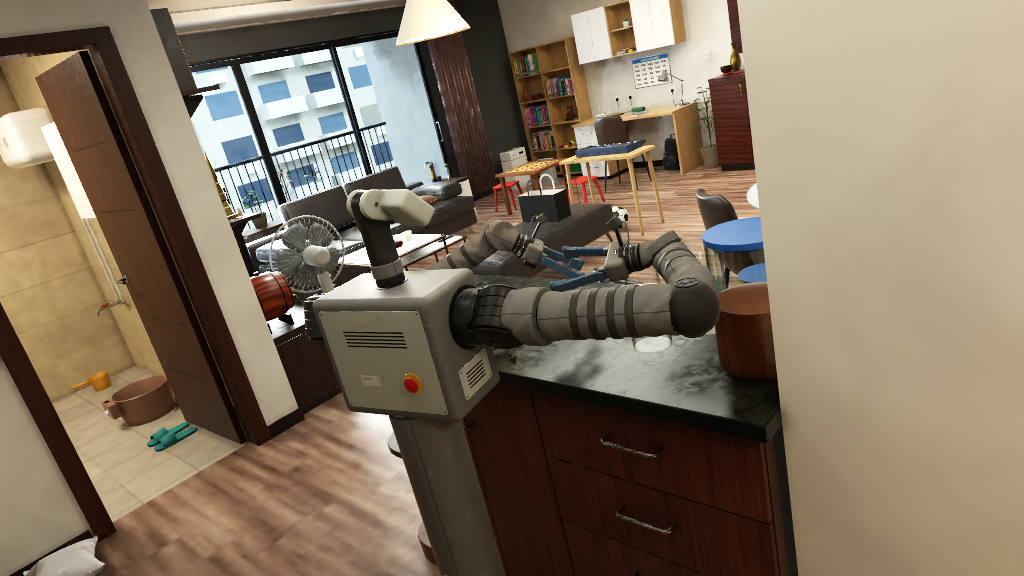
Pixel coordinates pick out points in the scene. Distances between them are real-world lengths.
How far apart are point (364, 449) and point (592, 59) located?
638.5 centimetres

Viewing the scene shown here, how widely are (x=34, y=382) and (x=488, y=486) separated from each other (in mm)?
2245

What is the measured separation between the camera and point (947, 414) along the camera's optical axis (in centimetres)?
106.6

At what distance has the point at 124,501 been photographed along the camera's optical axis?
11.333 feet

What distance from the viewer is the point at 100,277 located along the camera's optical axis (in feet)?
17.299

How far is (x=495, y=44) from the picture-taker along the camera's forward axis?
9277mm

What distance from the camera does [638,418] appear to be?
57.86 inches

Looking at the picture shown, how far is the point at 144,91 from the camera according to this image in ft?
10.425

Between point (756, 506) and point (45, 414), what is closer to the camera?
point (756, 506)

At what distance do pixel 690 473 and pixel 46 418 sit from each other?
9.563 ft

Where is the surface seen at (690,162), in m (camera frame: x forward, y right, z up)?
(7.861, 2.127, 1.495)

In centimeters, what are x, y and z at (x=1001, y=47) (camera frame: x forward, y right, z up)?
(84.4, 62.7, 30.8)

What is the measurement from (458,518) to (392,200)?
72.0 cm

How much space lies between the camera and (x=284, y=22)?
7.012 meters

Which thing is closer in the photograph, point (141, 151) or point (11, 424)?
point (11, 424)

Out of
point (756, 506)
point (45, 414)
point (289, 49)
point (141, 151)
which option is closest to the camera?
point (756, 506)

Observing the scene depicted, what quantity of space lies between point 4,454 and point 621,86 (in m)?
7.462

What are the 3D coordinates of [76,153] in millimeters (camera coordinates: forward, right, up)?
(3608, -2381, 735)

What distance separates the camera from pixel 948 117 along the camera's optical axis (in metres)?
0.910

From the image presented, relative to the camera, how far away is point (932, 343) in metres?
1.039

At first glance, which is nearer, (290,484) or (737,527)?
(737,527)

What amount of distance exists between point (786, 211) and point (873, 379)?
0.324 m

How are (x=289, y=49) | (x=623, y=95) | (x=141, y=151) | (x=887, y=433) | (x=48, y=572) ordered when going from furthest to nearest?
1. (x=623, y=95)
2. (x=289, y=49)
3. (x=141, y=151)
4. (x=48, y=572)
5. (x=887, y=433)
